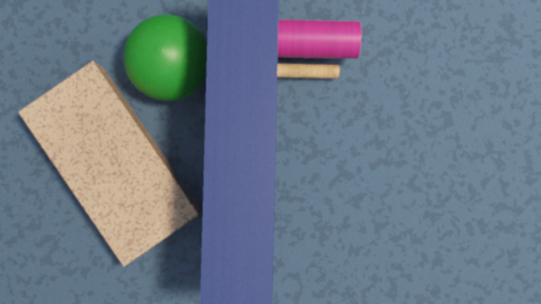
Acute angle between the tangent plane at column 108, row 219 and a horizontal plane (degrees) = 0
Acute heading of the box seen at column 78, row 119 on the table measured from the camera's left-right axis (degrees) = 55
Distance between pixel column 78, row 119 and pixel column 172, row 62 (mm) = 93
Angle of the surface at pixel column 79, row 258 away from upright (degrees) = 90
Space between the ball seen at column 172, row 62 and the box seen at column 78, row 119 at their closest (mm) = 16
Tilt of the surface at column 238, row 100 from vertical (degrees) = 90
